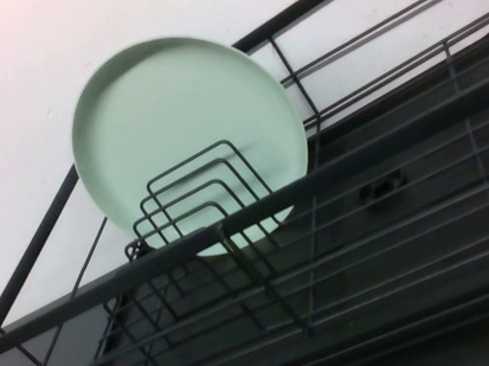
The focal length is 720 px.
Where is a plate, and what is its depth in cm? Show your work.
Position in the image: (169, 98)
Edge pixels: (83, 182), (275, 80)
Apparent span = sqrt((275 - 83)^2 + (182 - 80)^2) = 217 px
Real span ≈ 18.4 cm
Distance from the camera = focal length * real span / apparent span = 720 * 18.4 / 217 = 61.1 cm
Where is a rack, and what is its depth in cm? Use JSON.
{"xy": [445, 205], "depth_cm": 50.6}
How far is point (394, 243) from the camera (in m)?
0.52
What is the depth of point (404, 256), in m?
0.50
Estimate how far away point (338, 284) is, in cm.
52.2
